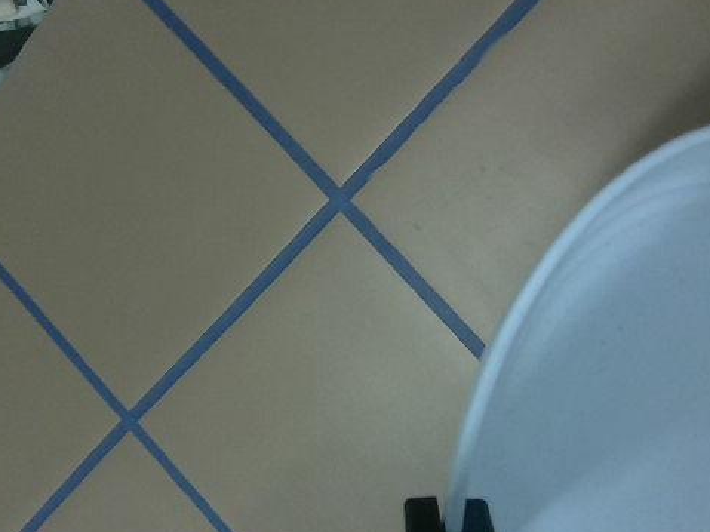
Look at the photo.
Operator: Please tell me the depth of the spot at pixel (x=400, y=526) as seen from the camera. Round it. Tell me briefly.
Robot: Looks like 47 centimeters.
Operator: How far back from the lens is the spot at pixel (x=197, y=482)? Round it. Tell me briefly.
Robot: 52 centimeters or so.
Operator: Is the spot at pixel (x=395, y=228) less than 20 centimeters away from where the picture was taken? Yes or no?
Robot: No
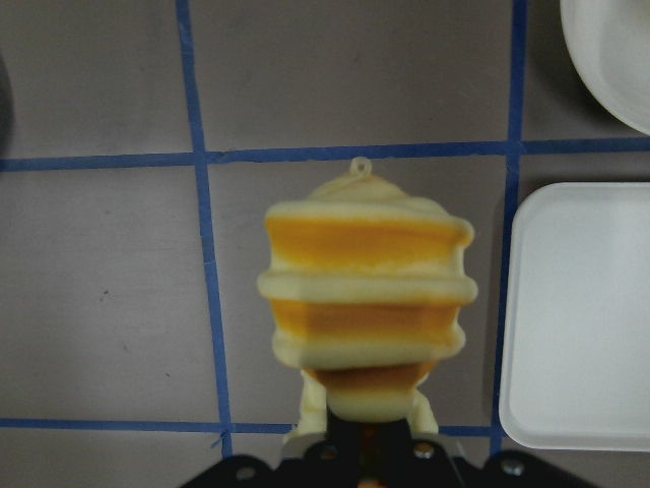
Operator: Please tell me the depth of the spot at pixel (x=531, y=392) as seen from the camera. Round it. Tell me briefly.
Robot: Looks like 39 centimeters.
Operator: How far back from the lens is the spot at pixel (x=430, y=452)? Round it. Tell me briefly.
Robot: 11 centimeters or so.
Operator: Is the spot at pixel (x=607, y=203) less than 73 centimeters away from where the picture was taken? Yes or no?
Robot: Yes
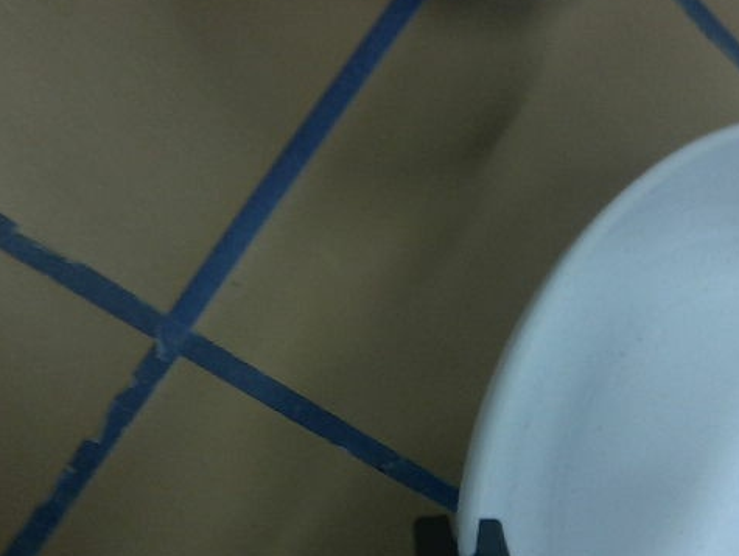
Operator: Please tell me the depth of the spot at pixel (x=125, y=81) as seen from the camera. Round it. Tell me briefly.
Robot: Looks like 24 centimeters.
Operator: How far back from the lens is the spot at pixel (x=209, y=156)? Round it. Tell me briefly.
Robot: 25 centimeters or so.
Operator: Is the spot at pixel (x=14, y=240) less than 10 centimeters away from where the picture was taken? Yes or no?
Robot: No
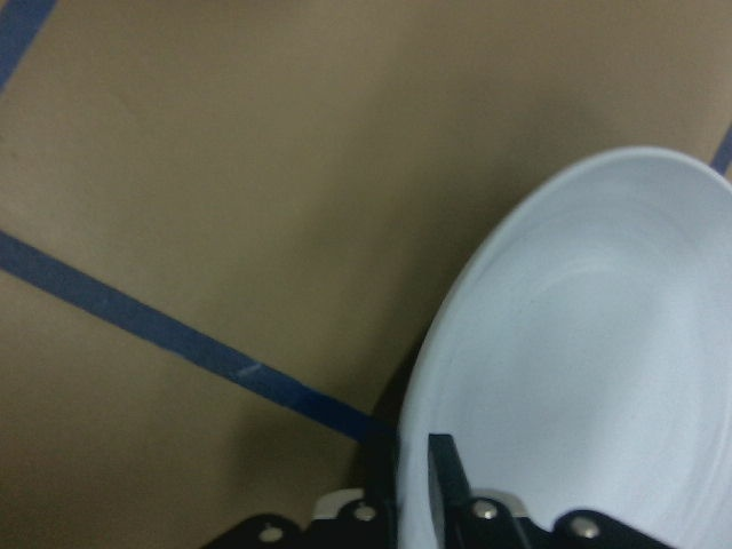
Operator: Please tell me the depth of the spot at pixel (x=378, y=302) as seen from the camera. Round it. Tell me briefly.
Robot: Looks like 19 centimeters.
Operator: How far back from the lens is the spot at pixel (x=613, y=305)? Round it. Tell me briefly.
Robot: 22 centimeters or so.
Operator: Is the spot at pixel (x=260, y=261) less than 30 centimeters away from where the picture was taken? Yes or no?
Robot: Yes
